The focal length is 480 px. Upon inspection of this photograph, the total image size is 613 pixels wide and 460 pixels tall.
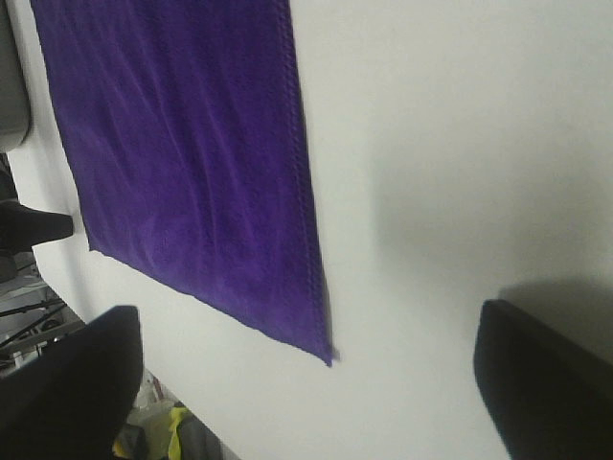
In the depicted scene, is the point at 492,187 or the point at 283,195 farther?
the point at 283,195

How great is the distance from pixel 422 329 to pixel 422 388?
22mm

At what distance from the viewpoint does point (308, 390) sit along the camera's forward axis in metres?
0.196

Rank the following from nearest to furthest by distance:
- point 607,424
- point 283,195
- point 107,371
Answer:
point 607,424
point 107,371
point 283,195

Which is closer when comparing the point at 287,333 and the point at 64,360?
the point at 64,360

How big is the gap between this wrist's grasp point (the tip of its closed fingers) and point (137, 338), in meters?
0.042

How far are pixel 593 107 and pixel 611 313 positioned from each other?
0.142 ft

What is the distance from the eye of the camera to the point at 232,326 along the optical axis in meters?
0.233

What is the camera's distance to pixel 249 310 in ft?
0.703

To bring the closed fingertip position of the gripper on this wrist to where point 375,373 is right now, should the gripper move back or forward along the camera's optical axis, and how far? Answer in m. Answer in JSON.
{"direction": "forward", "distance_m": 0.042}

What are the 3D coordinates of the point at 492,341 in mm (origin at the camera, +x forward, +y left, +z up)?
(111, -43, -30)

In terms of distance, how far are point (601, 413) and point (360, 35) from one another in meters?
0.099

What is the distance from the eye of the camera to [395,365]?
15.4 cm

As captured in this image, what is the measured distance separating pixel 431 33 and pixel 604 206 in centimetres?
5.3

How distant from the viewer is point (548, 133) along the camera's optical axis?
0.328 ft

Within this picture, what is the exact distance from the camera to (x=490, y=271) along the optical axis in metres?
0.119

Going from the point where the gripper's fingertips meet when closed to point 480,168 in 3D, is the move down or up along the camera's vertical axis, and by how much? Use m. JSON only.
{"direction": "up", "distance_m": 0.042}

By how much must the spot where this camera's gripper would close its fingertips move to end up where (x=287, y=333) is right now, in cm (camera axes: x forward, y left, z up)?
(7.5, 0.8, -1.7)

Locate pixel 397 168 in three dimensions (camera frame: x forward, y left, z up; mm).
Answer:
(130, -25, 12)

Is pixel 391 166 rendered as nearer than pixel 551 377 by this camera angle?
No

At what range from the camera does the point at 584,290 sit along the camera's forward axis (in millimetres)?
104

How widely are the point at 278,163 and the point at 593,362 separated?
0.369 ft

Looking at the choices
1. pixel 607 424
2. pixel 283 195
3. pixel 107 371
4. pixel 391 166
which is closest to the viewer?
pixel 607 424

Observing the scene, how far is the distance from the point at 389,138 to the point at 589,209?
5.1 cm

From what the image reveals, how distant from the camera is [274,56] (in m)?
0.154

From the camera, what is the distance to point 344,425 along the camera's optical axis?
0.186 m

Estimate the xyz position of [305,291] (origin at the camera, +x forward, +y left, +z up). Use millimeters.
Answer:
(179, 1, -29)
